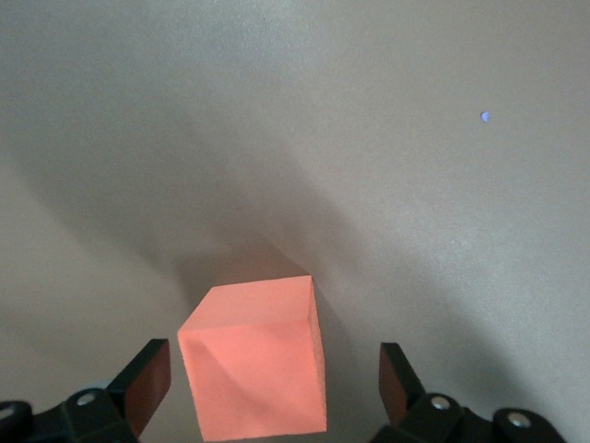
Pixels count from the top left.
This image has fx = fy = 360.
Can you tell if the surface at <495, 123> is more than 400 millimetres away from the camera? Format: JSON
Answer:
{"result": false}
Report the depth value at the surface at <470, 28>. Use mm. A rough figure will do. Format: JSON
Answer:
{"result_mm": 182}
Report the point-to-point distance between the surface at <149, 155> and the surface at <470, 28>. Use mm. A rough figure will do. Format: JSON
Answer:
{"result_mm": 187}
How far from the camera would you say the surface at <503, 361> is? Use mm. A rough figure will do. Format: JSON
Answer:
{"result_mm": 217}
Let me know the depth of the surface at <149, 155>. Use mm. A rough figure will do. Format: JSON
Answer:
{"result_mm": 208}
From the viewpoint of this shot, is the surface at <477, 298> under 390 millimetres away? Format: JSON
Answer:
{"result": true}
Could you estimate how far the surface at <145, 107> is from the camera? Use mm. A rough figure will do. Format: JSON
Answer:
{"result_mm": 203}
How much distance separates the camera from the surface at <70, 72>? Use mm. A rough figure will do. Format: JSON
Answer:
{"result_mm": 202}
